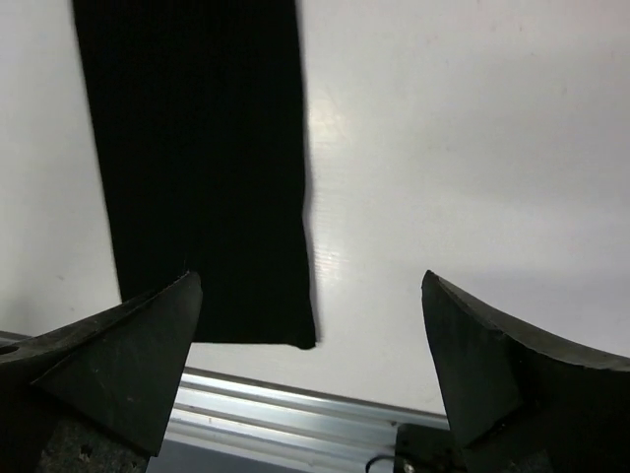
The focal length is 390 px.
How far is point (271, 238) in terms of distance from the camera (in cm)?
37.9

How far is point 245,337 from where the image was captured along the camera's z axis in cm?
40.6

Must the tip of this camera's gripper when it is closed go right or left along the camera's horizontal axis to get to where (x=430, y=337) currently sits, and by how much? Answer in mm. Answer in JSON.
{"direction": "right", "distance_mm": 44}

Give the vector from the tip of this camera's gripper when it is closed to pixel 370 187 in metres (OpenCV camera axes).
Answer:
(0.048, -0.061, 0.202)

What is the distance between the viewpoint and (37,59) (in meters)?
0.42

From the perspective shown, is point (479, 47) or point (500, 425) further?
point (479, 47)

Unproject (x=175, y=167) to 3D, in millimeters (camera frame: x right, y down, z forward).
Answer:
(-149, -68, 390)

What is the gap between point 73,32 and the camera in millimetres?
402

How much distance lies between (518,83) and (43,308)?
0.57 metres

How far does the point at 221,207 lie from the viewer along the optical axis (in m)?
0.39

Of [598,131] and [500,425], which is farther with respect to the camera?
[598,131]

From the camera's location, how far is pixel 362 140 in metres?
0.35

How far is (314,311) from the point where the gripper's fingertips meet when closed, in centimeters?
24.2

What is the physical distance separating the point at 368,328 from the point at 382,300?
32 mm

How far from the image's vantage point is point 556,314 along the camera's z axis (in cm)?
32.9

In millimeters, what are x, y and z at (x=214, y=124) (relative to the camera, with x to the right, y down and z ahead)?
(-105, -106, 372)

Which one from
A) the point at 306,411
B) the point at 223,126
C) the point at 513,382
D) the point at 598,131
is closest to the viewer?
the point at 513,382

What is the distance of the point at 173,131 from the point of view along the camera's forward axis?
1.260 ft

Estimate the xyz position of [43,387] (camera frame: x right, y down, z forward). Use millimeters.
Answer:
(-49, 27, 68)

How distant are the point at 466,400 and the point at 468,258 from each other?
25.5 cm

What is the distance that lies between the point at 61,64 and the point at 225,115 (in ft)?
0.68

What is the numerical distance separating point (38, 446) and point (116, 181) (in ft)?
1.30

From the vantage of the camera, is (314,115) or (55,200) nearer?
(314,115)

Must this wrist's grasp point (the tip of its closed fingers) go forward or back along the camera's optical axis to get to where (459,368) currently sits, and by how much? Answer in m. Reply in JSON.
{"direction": "back", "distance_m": 0.041}

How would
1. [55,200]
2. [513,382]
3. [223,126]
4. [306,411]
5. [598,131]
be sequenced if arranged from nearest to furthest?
[513,382], [598,131], [223,126], [306,411], [55,200]

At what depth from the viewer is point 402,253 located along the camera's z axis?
0.35 meters

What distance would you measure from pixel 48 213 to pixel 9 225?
65mm
